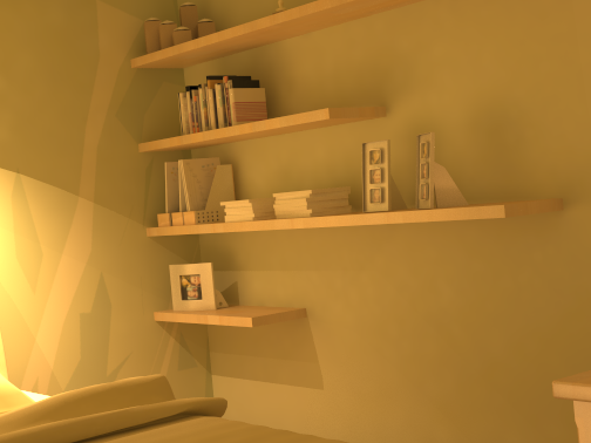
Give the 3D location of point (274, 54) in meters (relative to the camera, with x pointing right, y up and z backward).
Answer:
(-0.09, 0.73, -4.53)

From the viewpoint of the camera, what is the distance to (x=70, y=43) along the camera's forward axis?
4.66m

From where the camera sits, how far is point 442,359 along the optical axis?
3949 millimetres

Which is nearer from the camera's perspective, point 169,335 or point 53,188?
point 53,188

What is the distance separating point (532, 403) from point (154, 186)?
2105 mm

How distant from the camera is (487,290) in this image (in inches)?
148

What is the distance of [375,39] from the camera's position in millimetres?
4068

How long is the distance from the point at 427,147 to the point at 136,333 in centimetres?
185

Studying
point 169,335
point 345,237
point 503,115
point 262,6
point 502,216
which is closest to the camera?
point 502,216

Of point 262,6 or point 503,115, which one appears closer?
point 503,115

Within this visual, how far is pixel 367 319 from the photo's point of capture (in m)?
4.23

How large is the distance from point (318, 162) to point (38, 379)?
60.8 inches

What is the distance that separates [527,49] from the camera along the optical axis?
3.55m

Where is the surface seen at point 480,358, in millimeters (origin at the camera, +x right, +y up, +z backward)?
(661, -491, -3812)

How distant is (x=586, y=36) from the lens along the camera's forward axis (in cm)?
337

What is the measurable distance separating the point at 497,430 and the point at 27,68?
8.14 feet

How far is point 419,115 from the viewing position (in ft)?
12.9

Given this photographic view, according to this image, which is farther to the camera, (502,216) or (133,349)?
(133,349)

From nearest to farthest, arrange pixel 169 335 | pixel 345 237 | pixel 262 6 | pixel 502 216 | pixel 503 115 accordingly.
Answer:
pixel 502 216 < pixel 503 115 < pixel 345 237 < pixel 262 6 < pixel 169 335

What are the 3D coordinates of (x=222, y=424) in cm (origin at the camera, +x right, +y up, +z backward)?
(-21, -58, -299)

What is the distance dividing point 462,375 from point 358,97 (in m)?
1.15

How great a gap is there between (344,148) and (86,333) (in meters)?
1.45

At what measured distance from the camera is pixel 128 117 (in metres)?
4.84
